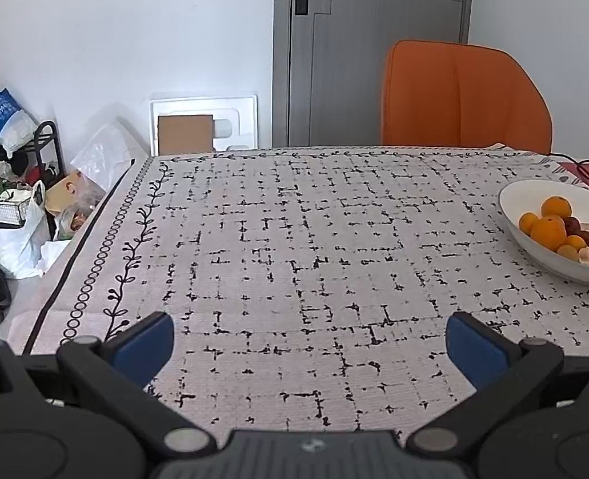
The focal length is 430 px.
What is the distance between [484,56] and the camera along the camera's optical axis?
89.6 cm

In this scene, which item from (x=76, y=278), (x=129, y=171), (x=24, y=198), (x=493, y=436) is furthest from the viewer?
(x=24, y=198)

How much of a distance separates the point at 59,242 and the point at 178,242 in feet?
4.486

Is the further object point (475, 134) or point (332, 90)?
point (332, 90)

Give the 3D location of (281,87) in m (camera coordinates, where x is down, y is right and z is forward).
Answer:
(-0.645, -0.059, 1.730)

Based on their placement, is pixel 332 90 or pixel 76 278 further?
pixel 332 90

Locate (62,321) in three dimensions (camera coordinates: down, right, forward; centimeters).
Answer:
(6.8, -18.8, 30.4)

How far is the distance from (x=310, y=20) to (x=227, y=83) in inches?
17.32

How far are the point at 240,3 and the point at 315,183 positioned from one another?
4.449ft

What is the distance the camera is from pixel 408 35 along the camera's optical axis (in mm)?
1665

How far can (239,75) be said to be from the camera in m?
1.687

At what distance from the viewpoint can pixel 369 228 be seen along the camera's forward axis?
43.1 cm

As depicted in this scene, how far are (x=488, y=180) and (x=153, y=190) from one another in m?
0.447

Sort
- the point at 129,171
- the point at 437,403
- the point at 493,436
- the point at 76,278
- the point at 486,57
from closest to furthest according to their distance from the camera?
the point at 493,436 < the point at 437,403 < the point at 76,278 < the point at 129,171 < the point at 486,57

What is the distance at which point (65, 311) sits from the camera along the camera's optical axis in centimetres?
31.4

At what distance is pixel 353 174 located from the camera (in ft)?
1.808

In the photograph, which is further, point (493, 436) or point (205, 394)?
point (205, 394)

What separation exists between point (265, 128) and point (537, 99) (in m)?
1.201

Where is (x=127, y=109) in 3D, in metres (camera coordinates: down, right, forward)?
(-0.557, -0.734, 1.699)

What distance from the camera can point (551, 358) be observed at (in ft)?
0.264

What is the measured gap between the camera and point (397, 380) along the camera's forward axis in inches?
10.73

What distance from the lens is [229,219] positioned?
448 mm

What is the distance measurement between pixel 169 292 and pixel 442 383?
0.737ft
